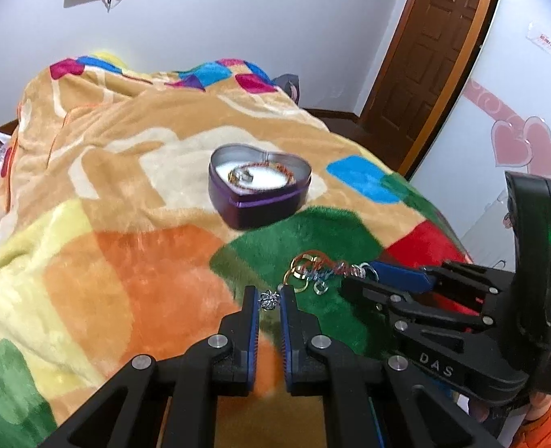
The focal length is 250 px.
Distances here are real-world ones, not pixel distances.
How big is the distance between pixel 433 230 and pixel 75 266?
1.127 ft

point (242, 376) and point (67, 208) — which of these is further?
point (67, 208)

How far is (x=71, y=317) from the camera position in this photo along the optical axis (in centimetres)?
9.1

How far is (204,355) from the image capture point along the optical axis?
2.75 inches

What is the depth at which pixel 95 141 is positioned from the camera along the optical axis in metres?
0.239

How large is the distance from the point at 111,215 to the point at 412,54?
2.182 metres

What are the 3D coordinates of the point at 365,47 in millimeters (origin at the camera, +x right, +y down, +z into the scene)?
(746, -1468, 1580)

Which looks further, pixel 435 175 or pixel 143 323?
pixel 435 175

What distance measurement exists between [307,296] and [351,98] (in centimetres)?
228.7

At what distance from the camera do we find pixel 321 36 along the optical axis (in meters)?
1.384

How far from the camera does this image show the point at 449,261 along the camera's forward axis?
0.175 metres

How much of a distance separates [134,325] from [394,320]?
138mm

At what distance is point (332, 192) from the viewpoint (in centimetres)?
27.2

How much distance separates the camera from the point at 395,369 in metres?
0.063

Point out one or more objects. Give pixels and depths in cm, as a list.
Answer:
- wooden door [432,51]: 123.2 cm
- small silver earring [268,300]: 12.9 cm
- purple heart-shaped tin [260,195]: 19.7 cm

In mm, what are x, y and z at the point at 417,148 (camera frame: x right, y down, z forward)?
(714, -382, 1067)

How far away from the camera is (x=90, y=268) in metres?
0.114

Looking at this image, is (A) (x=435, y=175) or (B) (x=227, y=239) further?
(A) (x=435, y=175)
